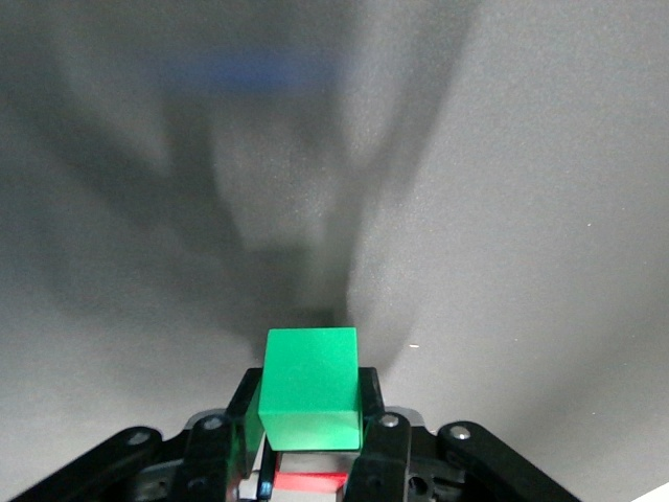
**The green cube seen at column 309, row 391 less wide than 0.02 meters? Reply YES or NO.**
NO

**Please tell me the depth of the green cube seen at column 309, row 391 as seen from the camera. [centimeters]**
13.9 centimeters from the camera.

